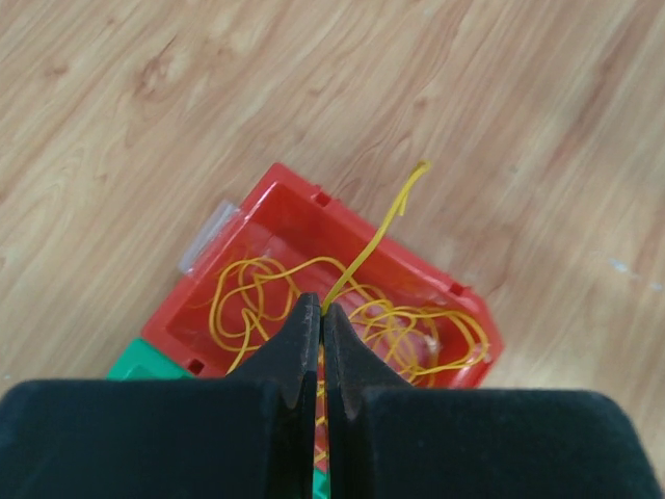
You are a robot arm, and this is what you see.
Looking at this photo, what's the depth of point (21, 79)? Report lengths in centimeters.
Looks like 33.2 cm.
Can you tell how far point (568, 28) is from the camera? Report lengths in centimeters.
It's roughly 37.5 cm from the lens.
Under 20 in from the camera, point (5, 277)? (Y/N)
Y
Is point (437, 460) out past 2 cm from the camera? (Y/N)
Y
